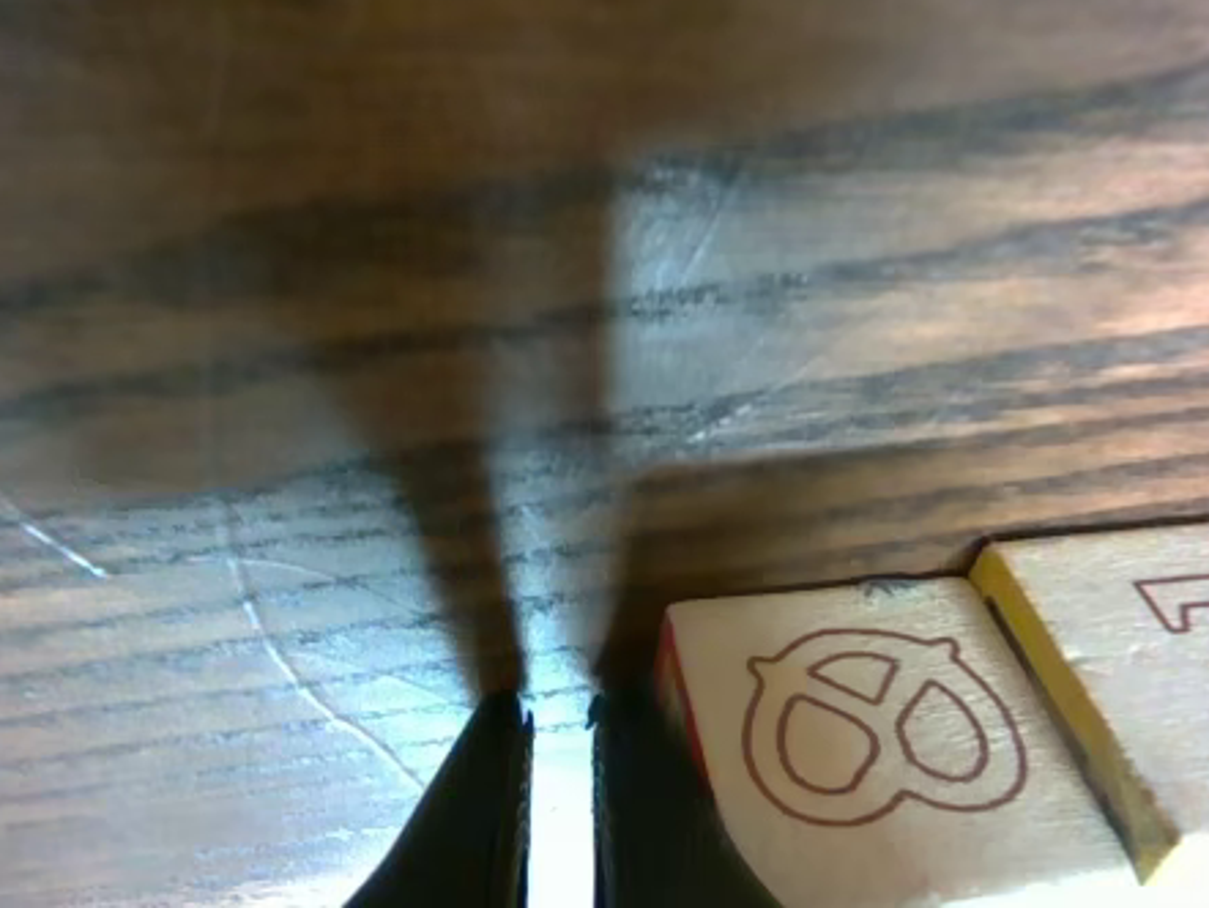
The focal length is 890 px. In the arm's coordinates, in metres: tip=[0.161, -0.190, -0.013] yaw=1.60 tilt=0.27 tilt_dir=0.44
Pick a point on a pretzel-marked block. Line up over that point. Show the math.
Pretzel-marked block: pixel (852, 693)
Spot straight below the gripper: (536, 716)
Gap right in the image ≈ 0.027 m
Gap up in the image ≈ 0.019 m
Image right, in the arm's axes = (cos(yaw), sin(yaw)) = (cos(1.60), sin(1.60)) = (-0.029, 1.000)
Image up, in the arm's axes = (-sin(yaw), cos(yaw)) = (-1.000, -0.029)
Move = gap right · image right + gap up · image up = 0.027 · (-0.029, 1.000) + 0.019 · (-1.000, -0.029) = (-0.020, 0.026) m
Target = tip + move = (0.161, -0.190) + (-0.020, 0.026) = (0.141, -0.164) m
Distance to move = √((-0.020)² + 0.026²) = 0.033 m
Lined up before the move (within 0.02 m)? 0.033 ≥ 0.02, so no
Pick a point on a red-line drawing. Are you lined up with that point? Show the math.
Red-line drawing: pixel (893, 775)
Spot straight below the gripper: (536, 716)
Gap right in the image ≈ 0.028 m
Gap up in the image ≈ 0.019 m, after correcting for the viewing angle (in raw pixels, the point is below the landing spot)
Image right, in the arm's axes = (cos(yaw), sin(yaw)) = (cos(1.60), sin(1.60)) = (-0.029, 1.000)
Image up, in the arm's axes = (-sin(yaw), cos(yaw)) = (-1.000, -0.029)
Move = gap right · image right + gap up · image up = 0.028 · (-0.029, 1.000) + 0.019 · (-1.000, -0.029) = (-0.020, 0.027) m
Target = tip + move = (0.161, -0.190) + (-0.020, 0.027) = (0.141, -0.163) m
Distance to move = √((-0.020)² + 0.027²) = 0.034 m
Lined up (within 0.02 m)? 0.034 ≥ 0.02, so no
